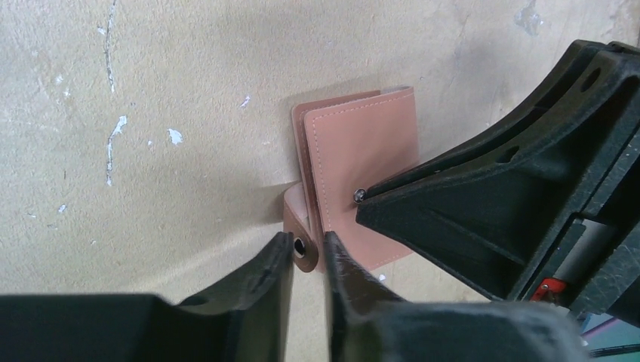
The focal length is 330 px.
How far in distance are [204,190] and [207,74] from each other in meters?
0.055

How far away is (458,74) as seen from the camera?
225mm

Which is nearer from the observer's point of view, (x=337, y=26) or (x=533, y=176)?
(x=533, y=176)

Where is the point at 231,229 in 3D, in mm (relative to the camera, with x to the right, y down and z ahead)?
(-49, 24, 169)

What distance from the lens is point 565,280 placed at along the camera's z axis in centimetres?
12.3

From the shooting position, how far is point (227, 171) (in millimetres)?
162

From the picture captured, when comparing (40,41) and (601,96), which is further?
(40,41)

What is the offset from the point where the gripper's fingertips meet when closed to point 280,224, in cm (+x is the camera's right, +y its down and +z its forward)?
(-1.7, -0.2, 3.5)

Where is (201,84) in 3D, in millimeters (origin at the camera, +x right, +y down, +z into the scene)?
(-56, -45, 148)

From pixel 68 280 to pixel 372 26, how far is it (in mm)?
196

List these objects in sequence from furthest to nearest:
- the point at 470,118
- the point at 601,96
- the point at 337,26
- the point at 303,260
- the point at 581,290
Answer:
1. the point at 470,118
2. the point at 337,26
3. the point at 303,260
4. the point at 581,290
5. the point at 601,96

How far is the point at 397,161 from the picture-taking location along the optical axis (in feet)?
0.637

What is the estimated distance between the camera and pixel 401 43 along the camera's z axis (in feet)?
0.644

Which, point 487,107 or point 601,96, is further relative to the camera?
point 487,107

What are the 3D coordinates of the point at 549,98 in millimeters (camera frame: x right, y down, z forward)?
(92, -35, 131)

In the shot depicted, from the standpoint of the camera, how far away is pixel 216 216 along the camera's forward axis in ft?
0.538

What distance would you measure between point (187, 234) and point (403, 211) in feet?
0.349

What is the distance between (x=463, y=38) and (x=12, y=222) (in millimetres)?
262

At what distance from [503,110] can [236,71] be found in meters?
0.212

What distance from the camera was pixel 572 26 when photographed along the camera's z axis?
27.9 centimetres

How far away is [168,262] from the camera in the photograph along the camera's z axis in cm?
15.8

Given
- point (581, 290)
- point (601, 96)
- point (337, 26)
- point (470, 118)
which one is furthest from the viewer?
point (470, 118)

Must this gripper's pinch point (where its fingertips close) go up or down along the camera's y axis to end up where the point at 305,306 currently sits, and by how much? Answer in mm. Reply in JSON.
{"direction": "down", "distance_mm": 53}

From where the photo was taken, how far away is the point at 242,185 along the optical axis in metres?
0.167

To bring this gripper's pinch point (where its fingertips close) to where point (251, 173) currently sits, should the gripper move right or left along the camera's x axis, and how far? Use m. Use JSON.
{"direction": "left", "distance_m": 0.030}

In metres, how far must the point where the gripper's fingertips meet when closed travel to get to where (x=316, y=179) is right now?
0.036
